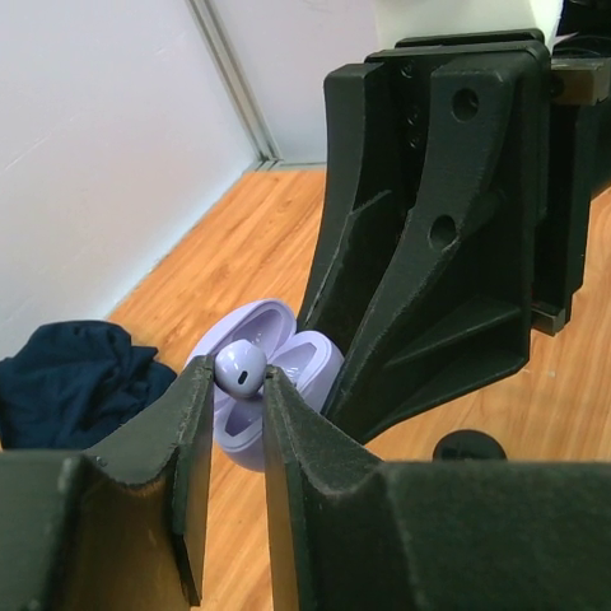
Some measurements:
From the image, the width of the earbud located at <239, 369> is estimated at 0.5 in.
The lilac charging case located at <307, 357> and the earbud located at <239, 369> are 1.3 in apart.
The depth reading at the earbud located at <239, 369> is 5.4 in.
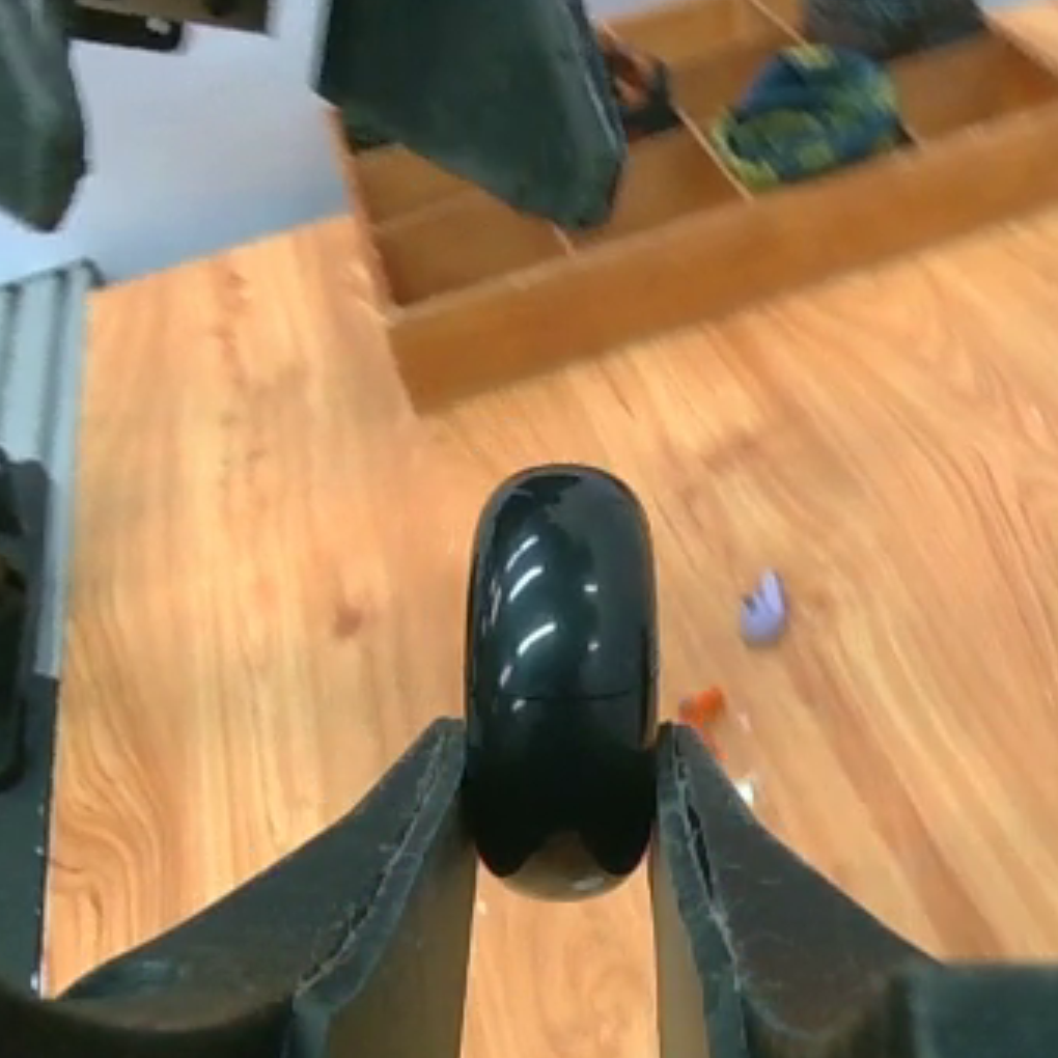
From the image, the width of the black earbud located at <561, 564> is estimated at 0.7 in.
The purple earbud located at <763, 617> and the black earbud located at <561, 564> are 11.6 in apart.
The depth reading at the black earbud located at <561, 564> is 4.9 in.
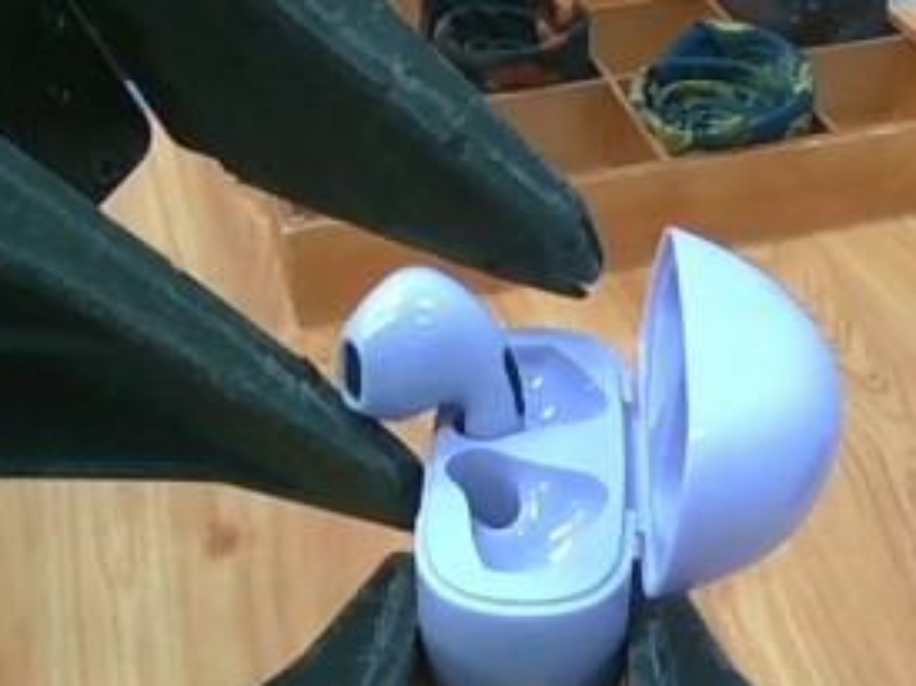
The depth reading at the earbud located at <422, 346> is 5.0 in.
